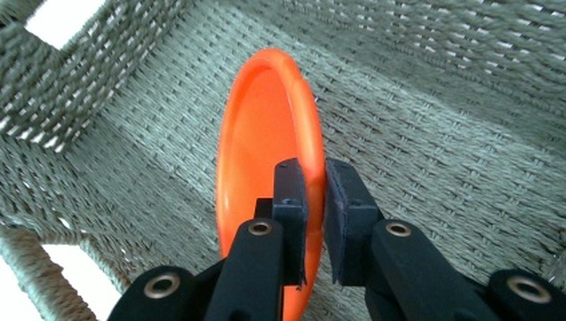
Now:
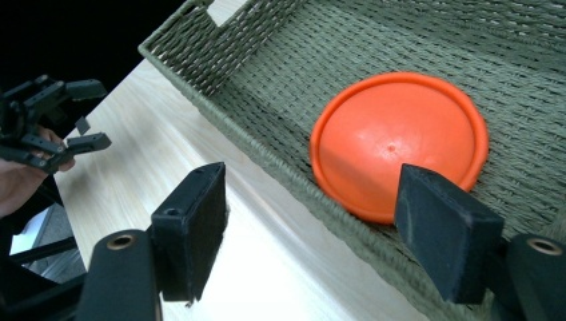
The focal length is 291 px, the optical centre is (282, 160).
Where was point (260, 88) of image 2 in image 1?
[144, 131]
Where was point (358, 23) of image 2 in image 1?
[266, 35]
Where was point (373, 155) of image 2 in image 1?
hidden
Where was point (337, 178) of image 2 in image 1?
hidden
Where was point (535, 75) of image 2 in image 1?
[478, 126]
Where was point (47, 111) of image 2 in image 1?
out of view
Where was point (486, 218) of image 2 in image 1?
on the gripper
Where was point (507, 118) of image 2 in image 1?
[450, 185]
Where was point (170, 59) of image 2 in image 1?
out of view
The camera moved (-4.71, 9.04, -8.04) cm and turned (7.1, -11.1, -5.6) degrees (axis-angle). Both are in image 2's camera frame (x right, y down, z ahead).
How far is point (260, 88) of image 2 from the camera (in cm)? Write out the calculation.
Match in image 1: (144, 131)
Lens distortion: small
Corrected for the turn = (144, 131) rotated by (-7.1, 11.1, 5.6) degrees = (210, 158)
Parallax in y = 158 − 88 = 70 px
Pixels from centre = 158 − 160 = -2 px
Depth = (focal length × move down − pixels from centre × move ahead) ÷ parallax = (291 × 9.04 − (-2) × (-8.04)) ÷ 70 = (2630.64 − 16.08) ÷ 70 = 2614.56 ÷ 70 = 37.4 cm
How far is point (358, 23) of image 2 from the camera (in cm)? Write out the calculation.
Match in image 1: (266, 35)
Lens distortion: small
Corrected for the turn = (266, 35) rotated by (-7.1, 11.1, 5.6) degrees = (332, 76)
Parallax in y = 76 − 23 = 53 px
Pixels from centre = 76 − 160 = -84 px
Depth = (focal length × move down − pixels from centre × move ahead) ÷ parallax = (291 × 9.04 − (-84) × (-8.04)) ÷ 53 = (2630.64 − 675.36) ÷ 53 = 1955.28 ÷ 53 = 36.9 cm
